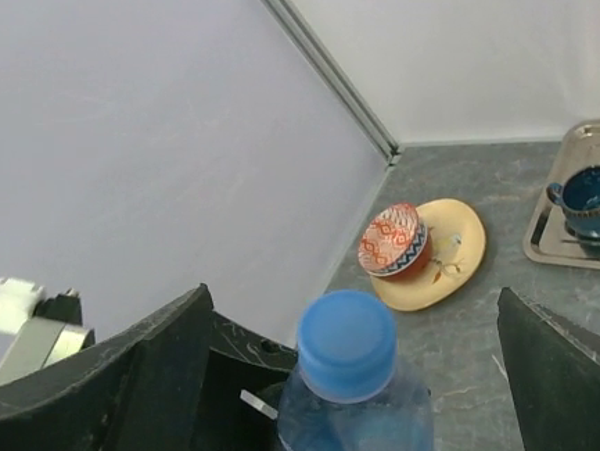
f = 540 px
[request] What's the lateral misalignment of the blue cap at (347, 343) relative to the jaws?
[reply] left by 0.3 cm
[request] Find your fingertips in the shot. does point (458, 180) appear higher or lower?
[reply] higher
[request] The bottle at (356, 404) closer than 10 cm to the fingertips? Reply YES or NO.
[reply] YES
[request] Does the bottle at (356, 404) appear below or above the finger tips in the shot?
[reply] below
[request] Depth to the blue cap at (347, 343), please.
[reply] approx. 17.6 cm
